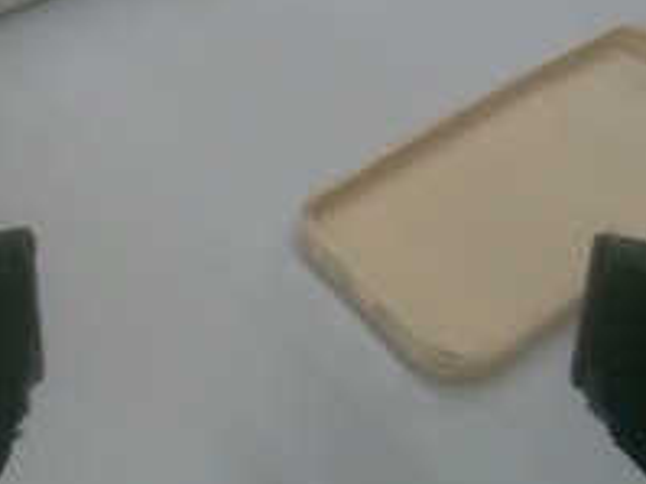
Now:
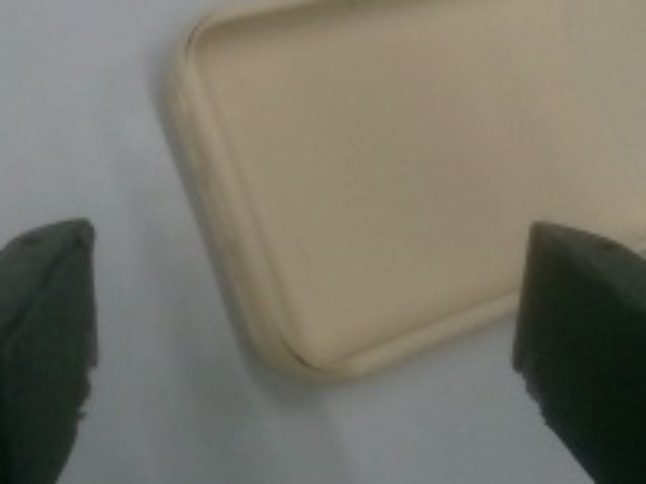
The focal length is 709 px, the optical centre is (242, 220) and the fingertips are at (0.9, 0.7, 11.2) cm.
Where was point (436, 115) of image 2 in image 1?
[487, 198]
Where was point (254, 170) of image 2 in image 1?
[378, 269]
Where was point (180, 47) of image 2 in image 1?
[302, 221]
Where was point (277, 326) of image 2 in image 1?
[425, 339]
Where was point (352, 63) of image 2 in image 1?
[415, 190]
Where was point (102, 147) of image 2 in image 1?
[278, 294]
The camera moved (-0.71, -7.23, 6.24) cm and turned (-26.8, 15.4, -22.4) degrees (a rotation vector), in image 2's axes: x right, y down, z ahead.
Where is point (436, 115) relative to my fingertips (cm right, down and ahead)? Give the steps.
Same point in image 1: (487, 198)
Lens distortion: small
Corrected for the turn = (487, 198) rotated by (26.8, -15.4, 22.4) degrees = (360, -78)
Disparity in y = -78 - 115 = -193 px
Pixels from centre = -78 - 220 = -298 px
Depth = (focal length · move down - pixels from centre · move ahead) / disparity = (709 · (-7.23) - (-298) · 6.24) / (-193) = (-5126.07 - (-1859.52)) / (-193) = -3266.55 / (-193) = 16.9 cm
Right of the camera = (x - centre x) · depth / focal length = (436 - 242) · 16.9 / 709 = 4.6 cm
Down from the camera = (y - centre y) · depth / focal length = (115 - 220) · 16.9 / 709 = -2.5 cm
From the fingertips = (right, down, depth) - fingertips = (4.6, -2.5, 16.9) - (0.9, 0.7, 11.2) = (3.7, -3.2, 5.7) cm
If I closed now, would that point be between the fingertips? no
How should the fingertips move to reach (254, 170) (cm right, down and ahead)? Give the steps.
Same point in image 1: (378, 269)
Lens distortion: small
Corrected for the turn = (378, 269) rotated by (26.8, -15.4, 22.4) degrees = (227, -56)
Disparity in y = -56 - 170 = -226 px
Pixels from centre = -56 - 220 = -276 px
Depth = (focal length · move down - pixels from centre · move ahead) / disparity = (709 · (-7.23) - (-276) · 6.24) / (-226) = (-5126.07 - (-1722.24)) / (-226) = -3403.83 / (-226) = 15.1 cm
Right of the camera = (x - centre x) · depth / focal length = (254 - 242) · 15.1 / 709 = 0.3 cm
Down from the camera = (y - centre y) · depth / focal length = (170 - 220) · 15.1 / 709 = -1.1 cm
From the fingertips = (right, down, depth) - fingertips = (0.3, -1.1, 15.1) - (0.9, 0.7, 11.2) = (-0.6, -1.8, 3.9) cm
If I closed now, would that point be between the fingertips? no
